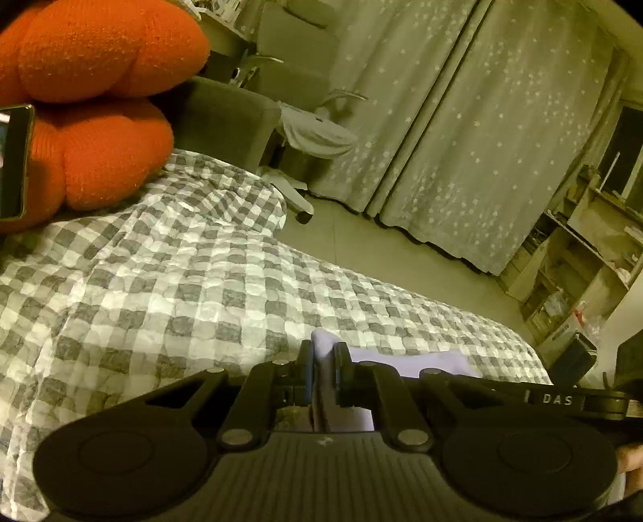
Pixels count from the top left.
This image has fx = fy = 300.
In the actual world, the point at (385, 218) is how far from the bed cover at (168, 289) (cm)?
172.6 cm
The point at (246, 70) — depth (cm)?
104.8 cm
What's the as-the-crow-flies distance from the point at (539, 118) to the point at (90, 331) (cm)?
227.7 cm
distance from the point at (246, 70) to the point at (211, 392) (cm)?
139.0 cm
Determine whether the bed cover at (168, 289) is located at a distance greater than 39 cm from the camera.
no
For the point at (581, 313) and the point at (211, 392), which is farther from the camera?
the point at (581, 313)
